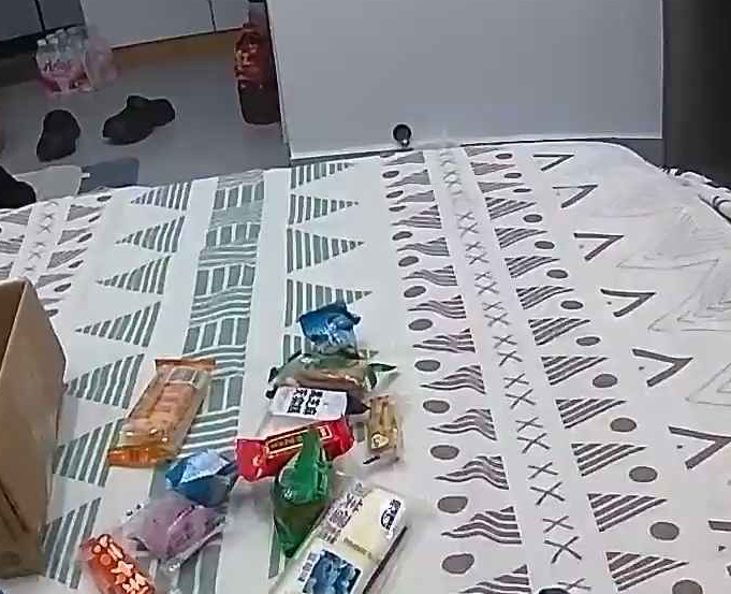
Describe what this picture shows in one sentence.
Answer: A pile of colourful snack packets lies on a patterned bedspread beside a cardboard box, with shoes and bottles on the floor behind.
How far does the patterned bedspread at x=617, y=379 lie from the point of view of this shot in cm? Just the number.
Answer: 54
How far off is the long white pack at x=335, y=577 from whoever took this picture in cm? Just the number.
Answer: 39
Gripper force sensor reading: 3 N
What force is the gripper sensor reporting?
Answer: The gripper sensor is reporting 3 N.
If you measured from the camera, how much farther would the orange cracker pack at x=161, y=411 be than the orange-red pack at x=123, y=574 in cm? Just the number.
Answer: 12
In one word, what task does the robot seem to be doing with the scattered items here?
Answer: Sorting
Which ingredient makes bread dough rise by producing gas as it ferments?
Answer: Yeast makes bread dough rise.
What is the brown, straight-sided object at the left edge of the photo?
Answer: It is a cardboard box.
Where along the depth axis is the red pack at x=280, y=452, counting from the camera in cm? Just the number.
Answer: 45
